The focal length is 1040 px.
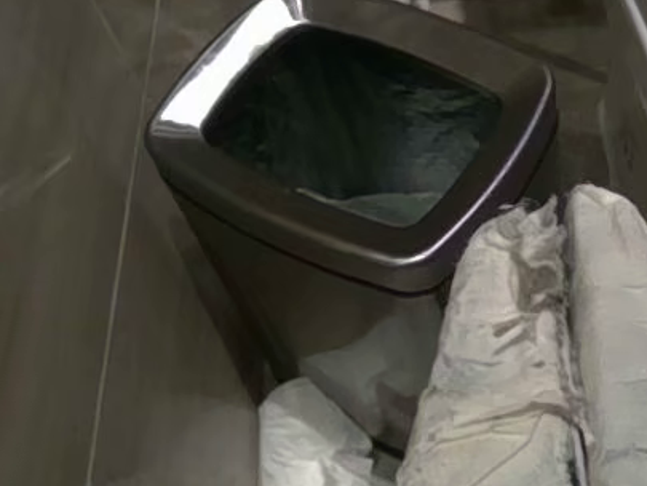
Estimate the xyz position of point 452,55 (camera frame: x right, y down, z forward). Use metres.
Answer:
(0.082, -0.116, 0.648)

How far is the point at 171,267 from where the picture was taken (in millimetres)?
710

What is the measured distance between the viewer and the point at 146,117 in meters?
0.703

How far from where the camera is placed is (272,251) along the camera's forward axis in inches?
24.28

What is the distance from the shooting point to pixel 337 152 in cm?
75.3

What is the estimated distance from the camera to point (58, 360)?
540 mm

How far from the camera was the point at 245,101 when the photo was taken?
0.688 metres

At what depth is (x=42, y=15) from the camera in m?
0.573

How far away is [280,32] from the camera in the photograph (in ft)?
2.277

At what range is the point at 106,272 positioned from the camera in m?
0.612

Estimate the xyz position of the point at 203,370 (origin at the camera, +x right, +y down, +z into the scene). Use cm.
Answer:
(-8.2, 9.1, 74.7)

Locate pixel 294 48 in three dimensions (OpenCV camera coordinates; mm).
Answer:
(-16, -128, 701)
